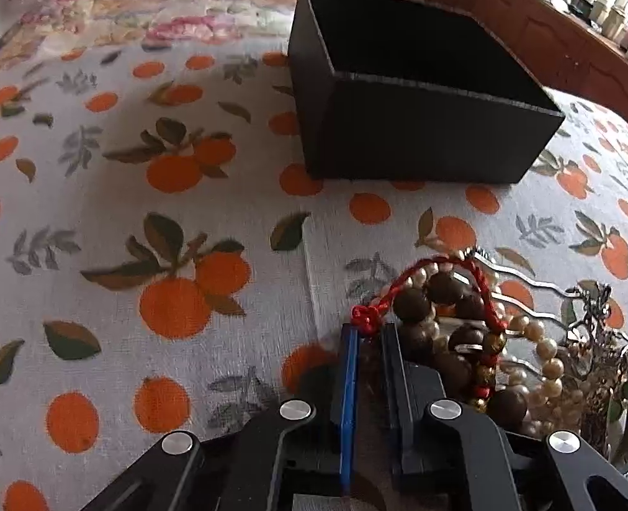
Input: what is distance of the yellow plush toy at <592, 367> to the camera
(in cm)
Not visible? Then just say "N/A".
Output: N/A
Input: Where in the image do you see the open black box, and how far from the camera (in cm)? Not visible? Then just say "N/A".
Output: <420, 104>, 14.4 cm
